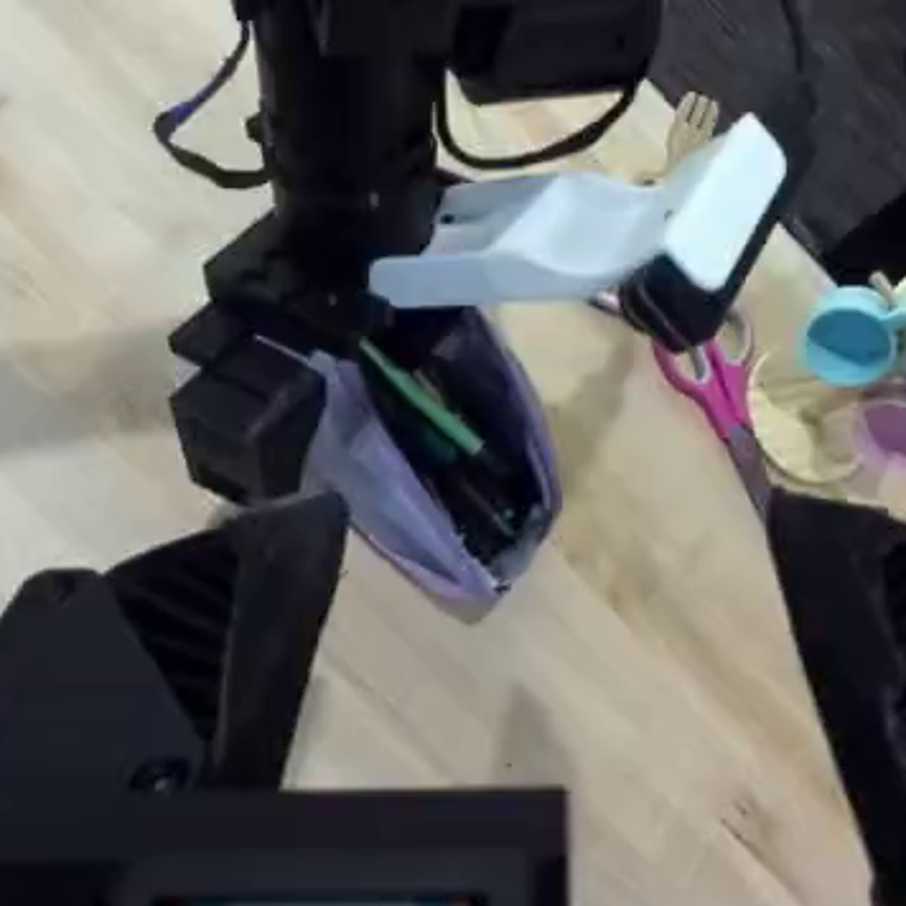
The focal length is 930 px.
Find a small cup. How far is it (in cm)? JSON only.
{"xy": [851, 339], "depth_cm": 56.2}
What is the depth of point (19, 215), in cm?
49.2
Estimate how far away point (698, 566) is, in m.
0.58
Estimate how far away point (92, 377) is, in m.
0.48
